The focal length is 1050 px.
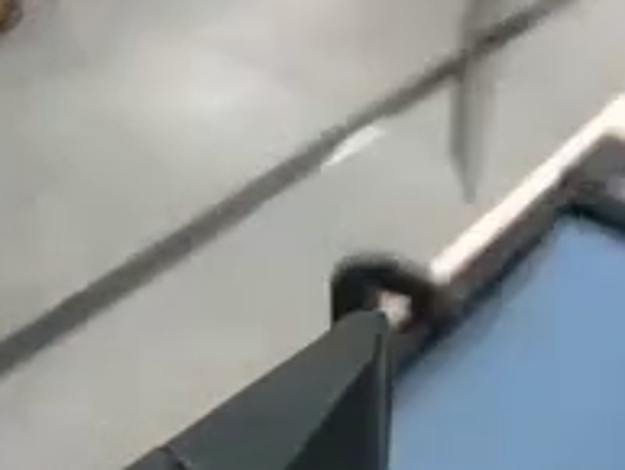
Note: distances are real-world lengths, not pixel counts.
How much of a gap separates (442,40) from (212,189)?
2.712ft

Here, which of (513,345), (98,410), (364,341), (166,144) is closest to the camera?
(364,341)

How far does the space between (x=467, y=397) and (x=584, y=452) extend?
0.072 m

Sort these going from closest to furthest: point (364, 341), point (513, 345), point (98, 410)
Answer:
point (364, 341) < point (513, 345) < point (98, 410)

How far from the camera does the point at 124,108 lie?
2610 millimetres

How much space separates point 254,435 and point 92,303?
201.7cm

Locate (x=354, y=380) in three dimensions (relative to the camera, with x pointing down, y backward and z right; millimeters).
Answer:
(12, -90, 4)

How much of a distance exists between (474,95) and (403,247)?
62.4 cm

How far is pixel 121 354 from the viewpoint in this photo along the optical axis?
6.326 ft

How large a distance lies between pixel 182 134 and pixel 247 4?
2.264ft

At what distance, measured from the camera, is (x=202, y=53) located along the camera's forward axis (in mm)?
2813

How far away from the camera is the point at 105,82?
2.720 m

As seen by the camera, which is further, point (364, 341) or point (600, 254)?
point (600, 254)

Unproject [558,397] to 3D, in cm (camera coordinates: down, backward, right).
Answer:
(8.8, -56.4, 13.5)

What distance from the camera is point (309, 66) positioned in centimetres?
270.7

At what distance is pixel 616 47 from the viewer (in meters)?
2.665

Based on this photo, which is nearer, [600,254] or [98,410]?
[600,254]

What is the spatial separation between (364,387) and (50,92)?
271.5 cm

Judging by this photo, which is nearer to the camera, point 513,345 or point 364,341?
point 364,341

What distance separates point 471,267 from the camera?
63.4cm

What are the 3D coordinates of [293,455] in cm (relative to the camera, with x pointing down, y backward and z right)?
(1.5, -7.6, -0.1)

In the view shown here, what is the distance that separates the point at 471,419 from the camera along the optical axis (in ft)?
1.836

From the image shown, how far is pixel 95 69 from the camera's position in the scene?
109.65 inches
